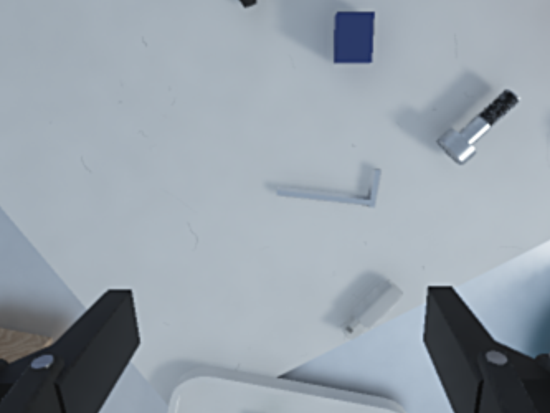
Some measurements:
Let me know the depth of the block near (354,37). Use a full sentence.
Answer:
The block near (354,37) appears at a camera distance of 22.0 cm.
Estimate the real-world distance between the bolt near (476,128) and the hex key near (337,197). Use a full sentence.
Answer:
As the crow flies, the bolt near (476,128) to the hex key near (337,197) is 9.5 cm.
Let me know the depth of the plug near (372,309). Use a full sentence.
Answer:
The plug near (372,309) appears at a camera distance of 28.3 cm.
Need depth of the hex key near (337,197) from the camera. Use a full sentence.
Answer:
Looking through the camera, the hex key near (337,197) is about 26.5 cm away.
